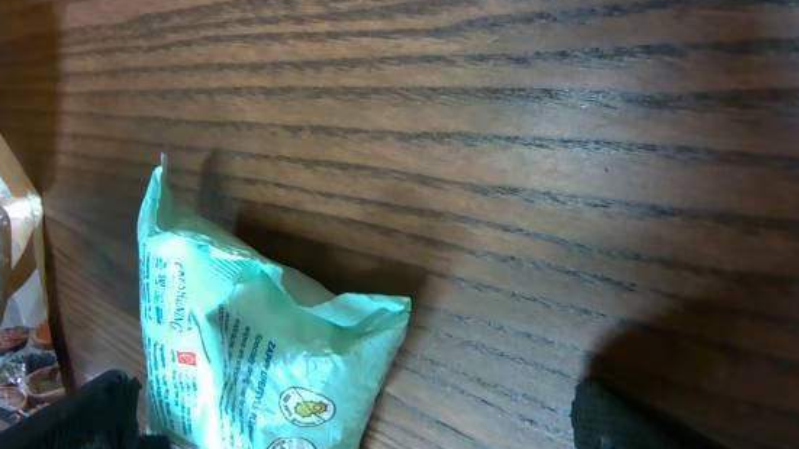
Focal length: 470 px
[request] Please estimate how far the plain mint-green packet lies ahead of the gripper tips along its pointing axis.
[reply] 0.8 cm
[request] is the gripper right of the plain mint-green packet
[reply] yes
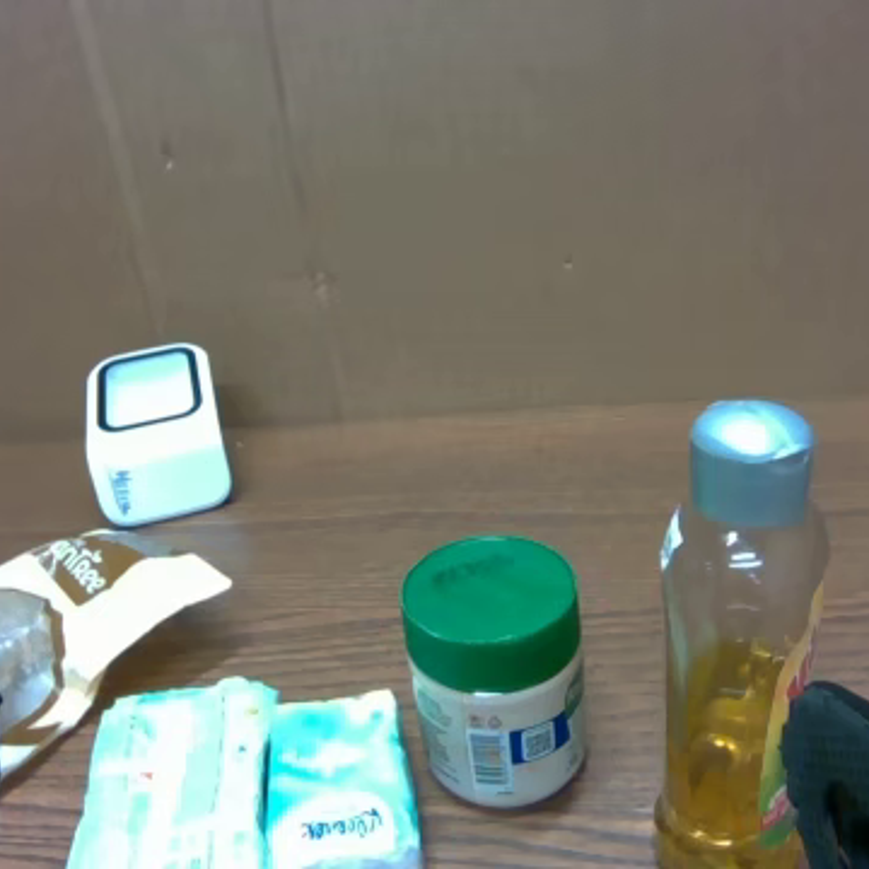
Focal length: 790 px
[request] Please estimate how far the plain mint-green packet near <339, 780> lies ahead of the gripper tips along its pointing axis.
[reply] 13.1 cm
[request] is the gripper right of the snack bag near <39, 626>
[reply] yes
